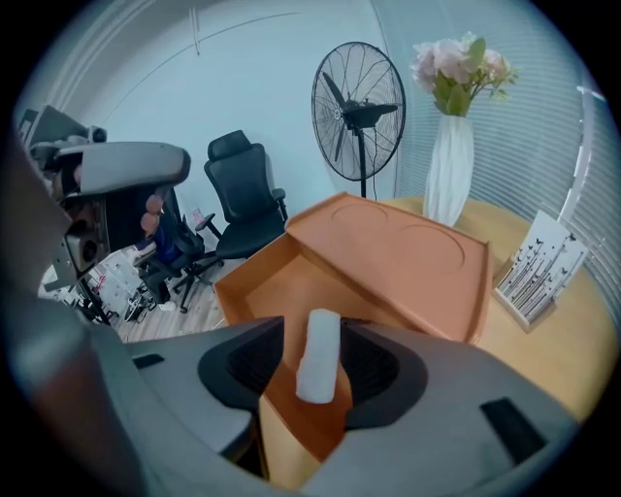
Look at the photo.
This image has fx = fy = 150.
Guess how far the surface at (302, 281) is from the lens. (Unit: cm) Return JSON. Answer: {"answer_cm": 21.6}
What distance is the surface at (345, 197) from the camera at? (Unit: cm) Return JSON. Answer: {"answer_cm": 26.1}
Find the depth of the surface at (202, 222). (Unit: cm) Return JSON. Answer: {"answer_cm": 86.7}
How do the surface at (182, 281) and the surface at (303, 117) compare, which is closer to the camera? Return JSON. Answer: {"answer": "surface at (303, 117)"}
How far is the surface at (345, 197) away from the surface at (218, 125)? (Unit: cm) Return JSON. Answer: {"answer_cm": 136.1}
